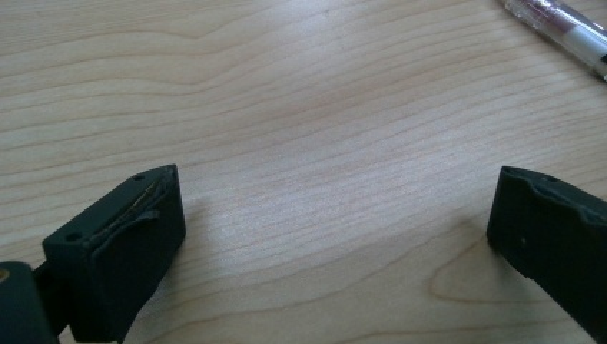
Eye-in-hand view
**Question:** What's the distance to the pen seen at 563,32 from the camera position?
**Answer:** 12.1 cm

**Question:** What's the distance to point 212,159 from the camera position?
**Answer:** 10.7 cm

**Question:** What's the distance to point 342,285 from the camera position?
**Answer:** 9.0 cm

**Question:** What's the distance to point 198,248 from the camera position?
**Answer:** 9.5 cm

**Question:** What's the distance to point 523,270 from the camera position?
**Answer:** 7.3 cm

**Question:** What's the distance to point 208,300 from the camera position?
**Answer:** 8.9 cm

